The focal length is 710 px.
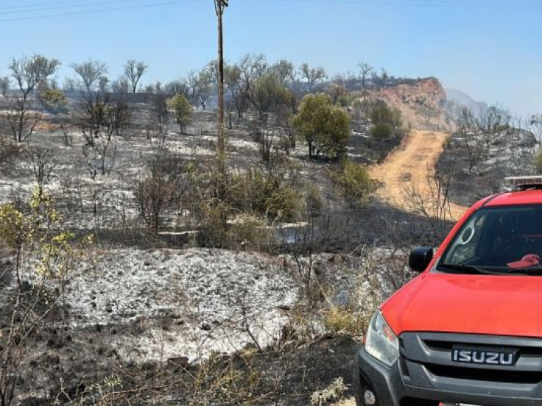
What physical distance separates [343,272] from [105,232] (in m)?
7.40

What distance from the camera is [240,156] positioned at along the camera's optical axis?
38055 millimetres

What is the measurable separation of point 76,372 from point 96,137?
102 ft

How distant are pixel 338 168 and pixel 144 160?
10231 millimetres

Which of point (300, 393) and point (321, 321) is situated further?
point (321, 321)

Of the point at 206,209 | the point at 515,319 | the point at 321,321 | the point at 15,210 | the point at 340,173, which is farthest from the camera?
the point at 340,173

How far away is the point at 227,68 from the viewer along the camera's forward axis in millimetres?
76884

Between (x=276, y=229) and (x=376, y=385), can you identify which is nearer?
(x=376, y=385)

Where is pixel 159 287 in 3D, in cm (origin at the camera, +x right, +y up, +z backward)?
(-240, -182, -1519)

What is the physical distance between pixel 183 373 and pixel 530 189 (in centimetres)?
379

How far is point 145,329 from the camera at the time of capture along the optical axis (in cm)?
1325

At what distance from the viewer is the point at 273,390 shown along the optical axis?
19.6ft

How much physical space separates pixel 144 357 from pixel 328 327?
4.34 m

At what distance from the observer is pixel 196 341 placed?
38.9 feet

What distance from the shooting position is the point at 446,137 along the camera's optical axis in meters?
60.6

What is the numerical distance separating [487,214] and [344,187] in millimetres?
26754

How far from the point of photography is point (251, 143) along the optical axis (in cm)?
4467

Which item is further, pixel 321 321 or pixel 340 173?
pixel 340 173

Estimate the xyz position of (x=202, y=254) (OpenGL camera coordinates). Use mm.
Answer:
(-1614, -1209, -16619)

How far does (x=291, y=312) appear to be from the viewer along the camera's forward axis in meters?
12.0

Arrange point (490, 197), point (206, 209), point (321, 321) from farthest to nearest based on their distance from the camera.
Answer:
point (206, 209) > point (321, 321) > point (490, 197)

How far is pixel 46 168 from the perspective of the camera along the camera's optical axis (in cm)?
3073

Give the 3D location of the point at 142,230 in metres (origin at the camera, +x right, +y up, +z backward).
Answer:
(-3.60, -0.78, -19.86)
